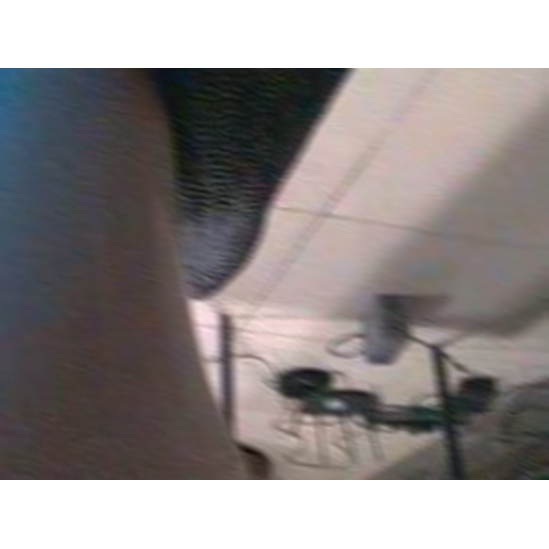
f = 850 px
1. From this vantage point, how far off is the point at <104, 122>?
About 5.8 cm.
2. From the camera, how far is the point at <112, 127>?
About 5.8 cm.
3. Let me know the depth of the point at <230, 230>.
About 7.3 cm.
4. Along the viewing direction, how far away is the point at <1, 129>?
About 5.5 cm.
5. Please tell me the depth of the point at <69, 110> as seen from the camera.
About 5.7 cm.
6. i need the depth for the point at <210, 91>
About 6.2 cm.
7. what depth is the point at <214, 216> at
About 7.0 cm.
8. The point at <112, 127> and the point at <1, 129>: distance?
About 0.8 cm.
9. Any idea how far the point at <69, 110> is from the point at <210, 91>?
About 1.1 cm.
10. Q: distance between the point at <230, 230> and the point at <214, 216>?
About 0.3 cm.
